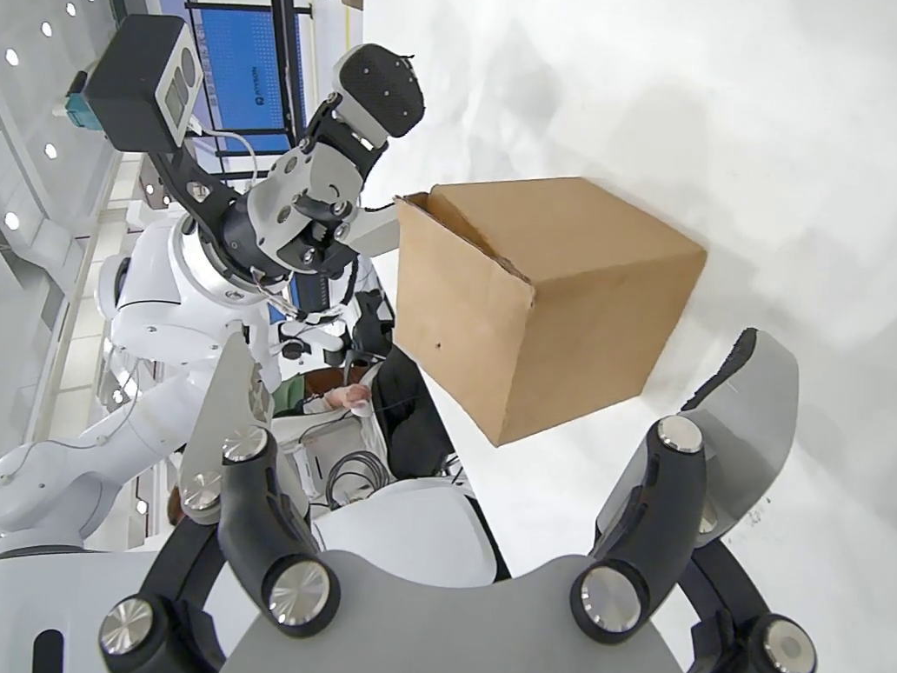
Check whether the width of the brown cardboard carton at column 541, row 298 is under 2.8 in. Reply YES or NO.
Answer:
NO
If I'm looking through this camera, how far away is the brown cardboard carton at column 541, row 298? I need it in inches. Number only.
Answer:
5.0
